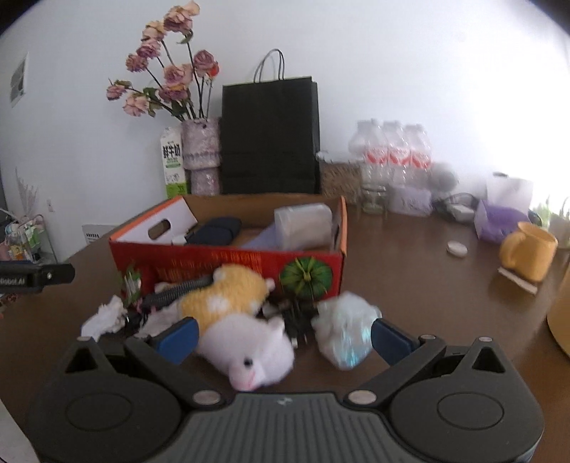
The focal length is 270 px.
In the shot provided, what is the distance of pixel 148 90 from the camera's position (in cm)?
58.4

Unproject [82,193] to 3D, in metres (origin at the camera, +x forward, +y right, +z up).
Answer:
(1.036, -1.043, 0.325)

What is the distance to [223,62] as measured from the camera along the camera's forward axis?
63.9cm

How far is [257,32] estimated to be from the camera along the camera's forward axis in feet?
1.883

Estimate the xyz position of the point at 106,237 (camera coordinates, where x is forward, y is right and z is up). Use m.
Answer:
(0.530, -0.430, 0.047)

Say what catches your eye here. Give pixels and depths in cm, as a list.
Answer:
- white plush [249, 351]: 19.6 cm
- pale bottle [303, 223]: 40.4 cm

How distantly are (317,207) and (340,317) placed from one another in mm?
231

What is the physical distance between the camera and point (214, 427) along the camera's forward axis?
0.045 metres

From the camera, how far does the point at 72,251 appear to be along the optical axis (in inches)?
49.81

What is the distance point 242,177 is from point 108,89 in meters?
0.525

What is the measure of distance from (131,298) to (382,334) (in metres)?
0.295

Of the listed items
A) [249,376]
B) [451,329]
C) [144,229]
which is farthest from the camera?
[144,229]

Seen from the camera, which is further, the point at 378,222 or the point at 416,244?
the point at 378,222

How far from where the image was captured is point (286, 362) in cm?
19.9

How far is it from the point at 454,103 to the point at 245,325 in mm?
779

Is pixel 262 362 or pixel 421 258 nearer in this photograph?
pixel 262 362

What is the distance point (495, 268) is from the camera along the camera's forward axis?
365 millimetres

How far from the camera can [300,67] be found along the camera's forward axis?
1.999 feet
